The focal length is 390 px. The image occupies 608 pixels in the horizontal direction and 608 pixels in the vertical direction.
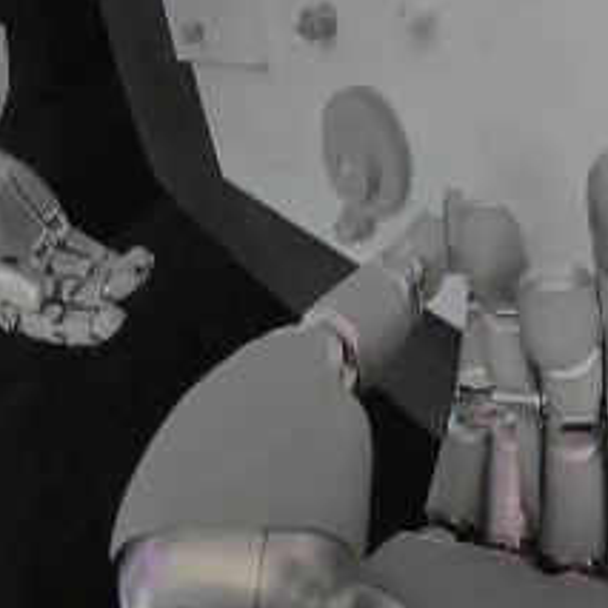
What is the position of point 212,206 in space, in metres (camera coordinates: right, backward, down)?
(-0.123, -0.512, -0.101)

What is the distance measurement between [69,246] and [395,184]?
258 mm

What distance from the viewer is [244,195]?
40.2 cm

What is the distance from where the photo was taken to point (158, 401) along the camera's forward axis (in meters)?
0.77

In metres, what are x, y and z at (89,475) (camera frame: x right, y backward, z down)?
(-0.433, -0.698, 0.257)

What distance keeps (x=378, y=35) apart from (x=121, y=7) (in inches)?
18.95

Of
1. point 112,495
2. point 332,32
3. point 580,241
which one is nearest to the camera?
point 580,241

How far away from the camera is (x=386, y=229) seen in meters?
0.22

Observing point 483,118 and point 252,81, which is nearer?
point 483,118

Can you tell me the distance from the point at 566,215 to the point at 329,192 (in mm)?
160

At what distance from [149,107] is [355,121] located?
0.48 meters

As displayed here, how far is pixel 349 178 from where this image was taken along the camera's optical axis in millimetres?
202

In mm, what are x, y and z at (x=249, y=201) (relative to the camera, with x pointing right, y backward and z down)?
(-58, -399, -84)

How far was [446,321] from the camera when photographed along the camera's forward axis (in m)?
0.23

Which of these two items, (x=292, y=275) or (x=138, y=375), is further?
(x=138, y=375)

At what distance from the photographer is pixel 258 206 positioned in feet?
1.27

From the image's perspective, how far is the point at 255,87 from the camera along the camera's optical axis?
273 millimetres

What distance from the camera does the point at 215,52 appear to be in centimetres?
27.6

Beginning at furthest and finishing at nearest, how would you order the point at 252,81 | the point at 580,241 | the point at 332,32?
the point at 252,81
the point at 332,32
the point at 580,241

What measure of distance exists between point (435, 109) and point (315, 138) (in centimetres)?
10.1

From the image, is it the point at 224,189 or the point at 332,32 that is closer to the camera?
the point at 332,32

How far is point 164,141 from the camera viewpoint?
0.56 metres

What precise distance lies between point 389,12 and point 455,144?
0.06 metres
